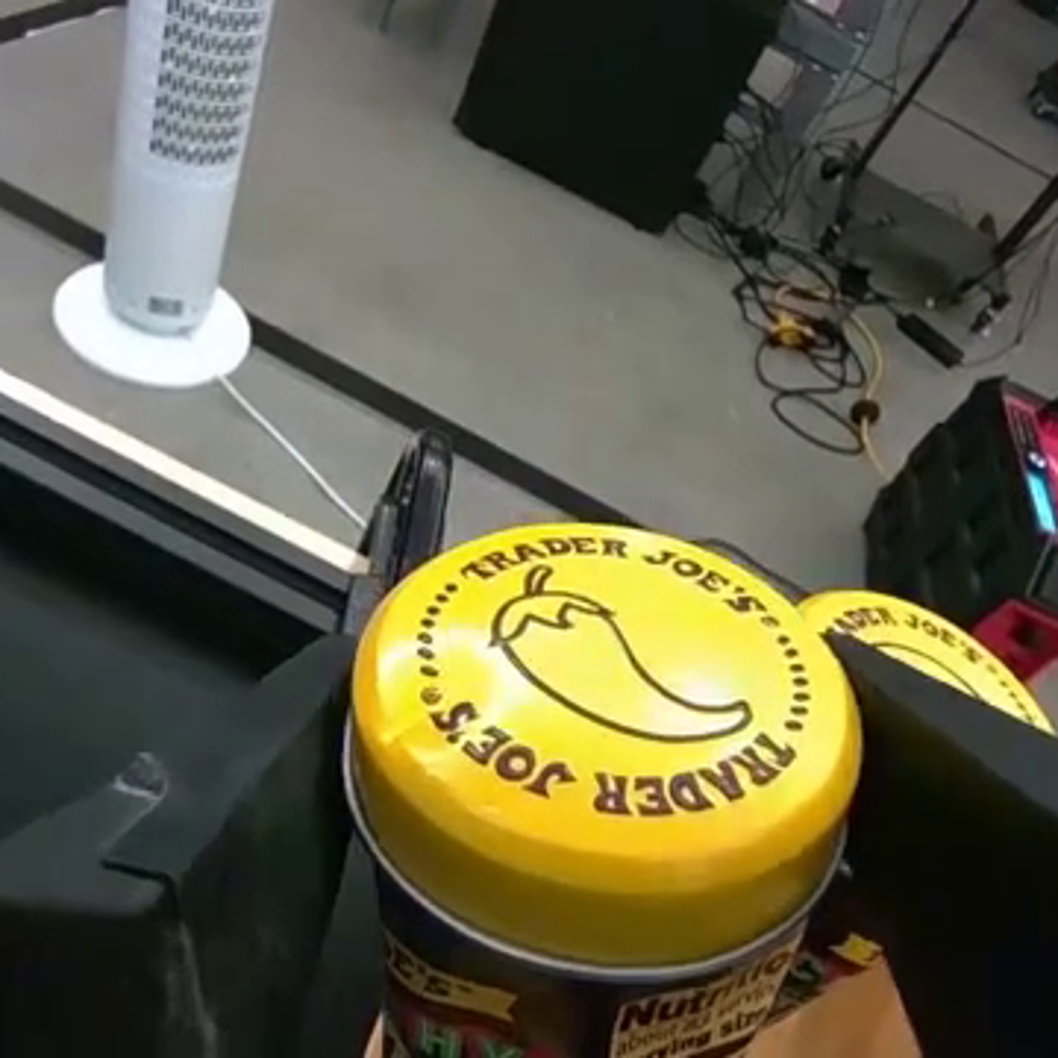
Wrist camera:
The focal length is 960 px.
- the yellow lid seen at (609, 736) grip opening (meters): 0.044
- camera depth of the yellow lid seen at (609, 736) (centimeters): 8.0
